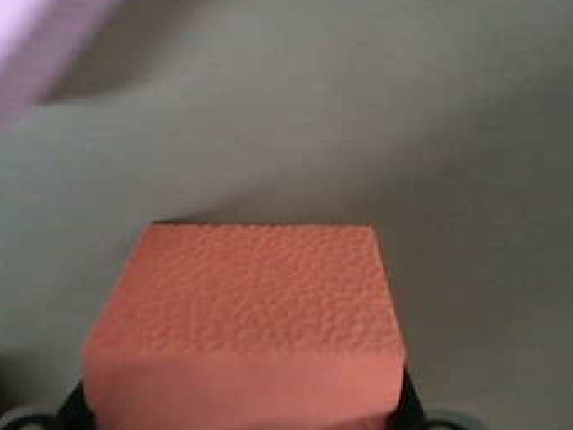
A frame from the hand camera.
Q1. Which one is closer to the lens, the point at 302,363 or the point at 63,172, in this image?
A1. the point at 302,363

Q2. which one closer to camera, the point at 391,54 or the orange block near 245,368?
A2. the orange block near 245,368

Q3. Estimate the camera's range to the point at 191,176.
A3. 169 mm

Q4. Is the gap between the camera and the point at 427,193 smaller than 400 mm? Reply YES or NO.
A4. YES

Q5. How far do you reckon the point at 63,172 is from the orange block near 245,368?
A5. 78 mm

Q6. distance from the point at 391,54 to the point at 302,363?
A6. 76 mm

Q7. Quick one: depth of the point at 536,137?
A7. 162 mm

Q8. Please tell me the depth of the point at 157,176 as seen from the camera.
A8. 169 mm

